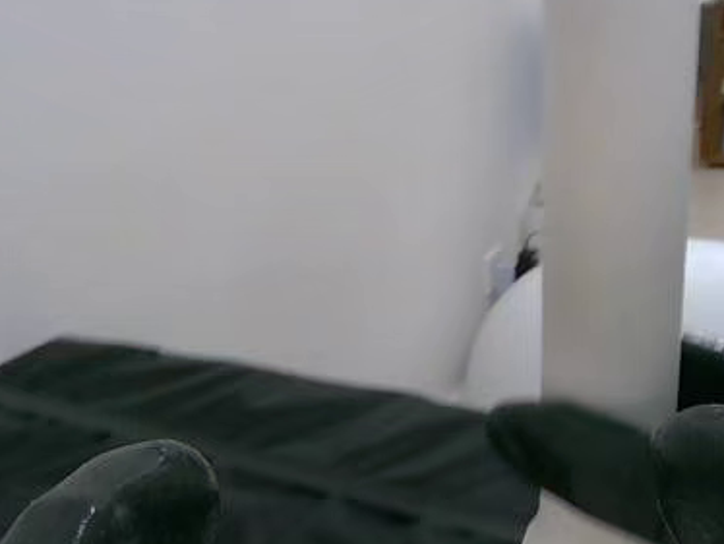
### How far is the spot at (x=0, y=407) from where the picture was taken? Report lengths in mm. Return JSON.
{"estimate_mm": 550}

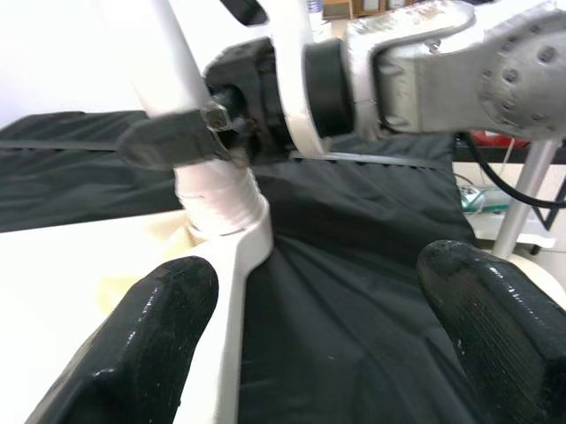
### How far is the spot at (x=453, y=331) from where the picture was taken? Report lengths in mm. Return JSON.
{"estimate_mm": 83}

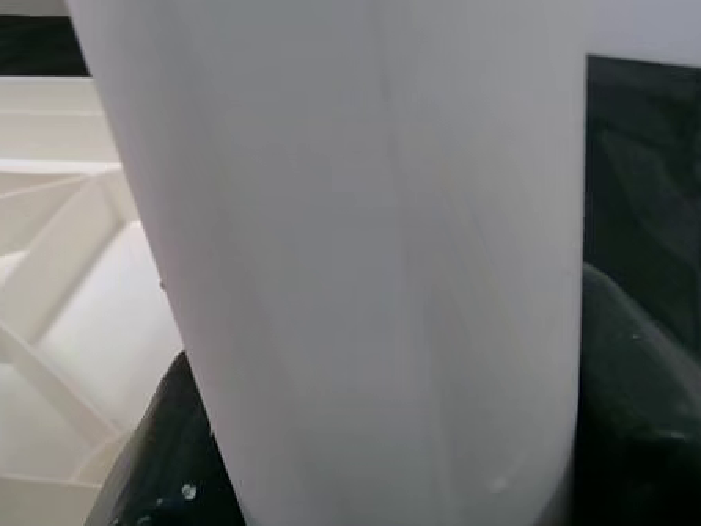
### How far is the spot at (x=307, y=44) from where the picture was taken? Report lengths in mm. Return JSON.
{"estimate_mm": 50}

